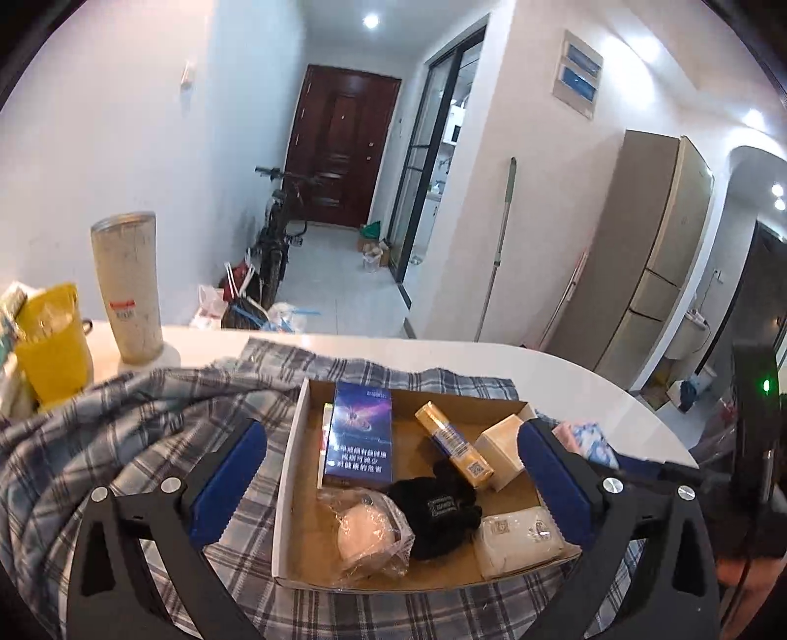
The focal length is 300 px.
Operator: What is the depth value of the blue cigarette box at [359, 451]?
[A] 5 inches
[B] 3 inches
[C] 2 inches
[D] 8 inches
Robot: D
